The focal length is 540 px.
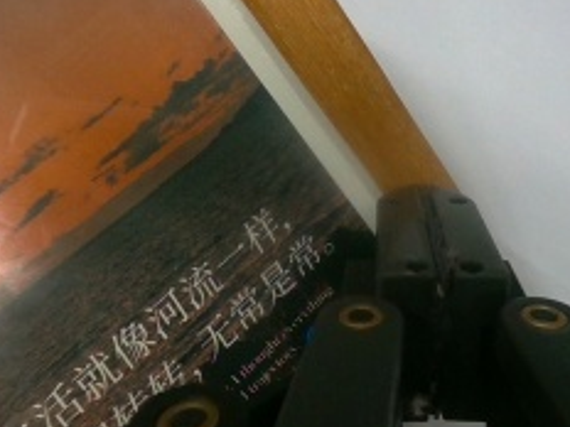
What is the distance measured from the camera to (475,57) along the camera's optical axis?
0.158 meters

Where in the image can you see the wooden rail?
(315, 50)

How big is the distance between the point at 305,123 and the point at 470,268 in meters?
0.056

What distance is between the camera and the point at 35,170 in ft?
0.367

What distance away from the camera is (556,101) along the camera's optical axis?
0.489 feet

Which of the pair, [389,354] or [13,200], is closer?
[389,354]

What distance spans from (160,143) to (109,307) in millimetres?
35

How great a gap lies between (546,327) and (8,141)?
0.102 m

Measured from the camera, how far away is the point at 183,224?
11.6 centimetres

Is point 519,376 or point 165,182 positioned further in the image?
point 165,182

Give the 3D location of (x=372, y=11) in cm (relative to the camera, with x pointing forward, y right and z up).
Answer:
(16.8, 2.8, 6.5)

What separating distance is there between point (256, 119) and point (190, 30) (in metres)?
0.024

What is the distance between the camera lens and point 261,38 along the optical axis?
12.0cm

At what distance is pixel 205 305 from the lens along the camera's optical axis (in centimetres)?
10.8

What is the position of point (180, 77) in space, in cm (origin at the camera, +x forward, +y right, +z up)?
(11.9, -2.2, 2.9)

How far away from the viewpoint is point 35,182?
112 millimetres

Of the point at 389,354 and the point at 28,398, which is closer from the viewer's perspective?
the point at 389,354

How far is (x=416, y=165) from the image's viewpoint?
0.398ft
